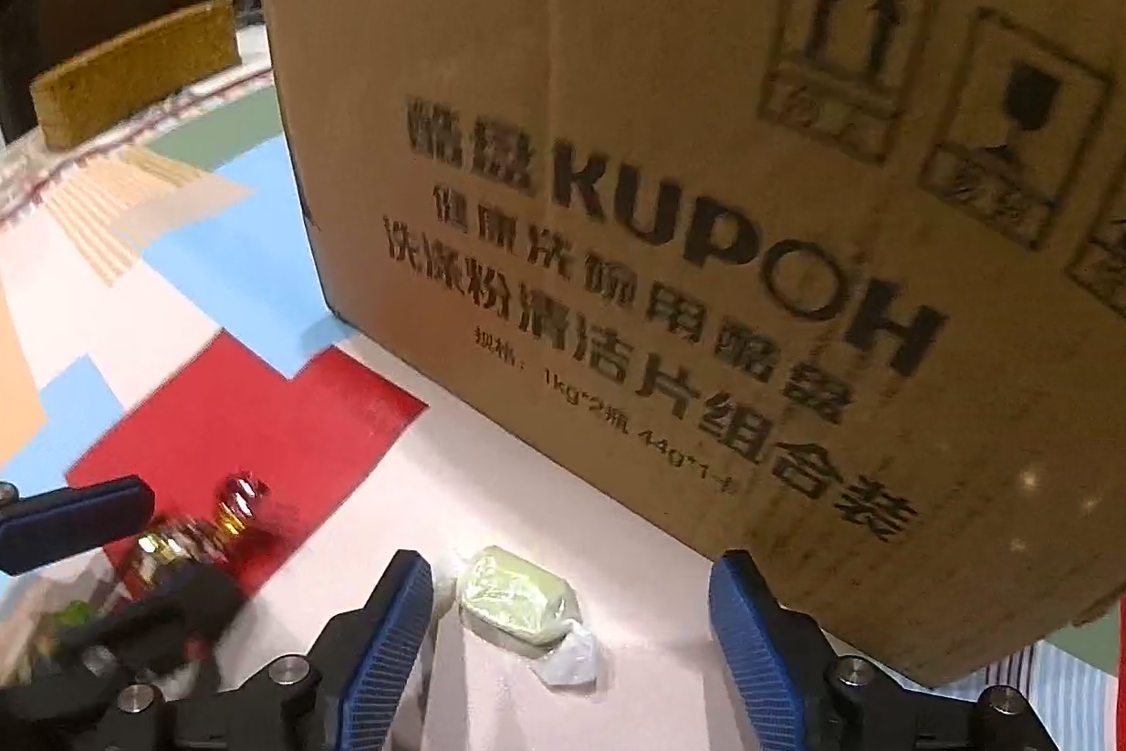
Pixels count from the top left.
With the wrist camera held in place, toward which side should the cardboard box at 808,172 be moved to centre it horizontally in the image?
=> left
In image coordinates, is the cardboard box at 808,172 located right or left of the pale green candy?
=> right
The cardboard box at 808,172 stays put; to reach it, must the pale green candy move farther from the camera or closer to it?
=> closer
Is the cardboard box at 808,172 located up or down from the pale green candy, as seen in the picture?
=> up
